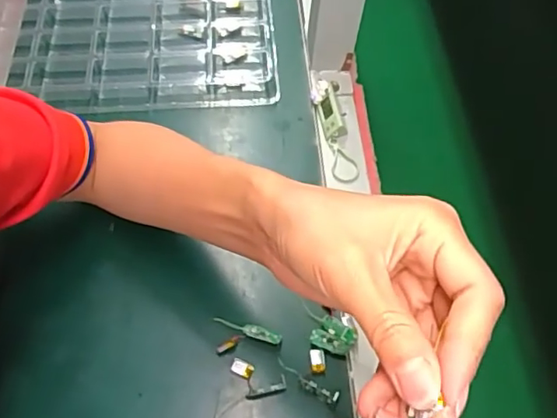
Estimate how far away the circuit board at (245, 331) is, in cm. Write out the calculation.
Edge pixels: (214, 318), (282, 341)
True size ≈ 5.4 cm
Size in the image = √((282 - 214)² + (341 - 318)²) = 72 px
Focal length ≈ 550 px
Distance = focal length · true size / size in the image = 550 · 5.4 / 72 = 41.2 cm
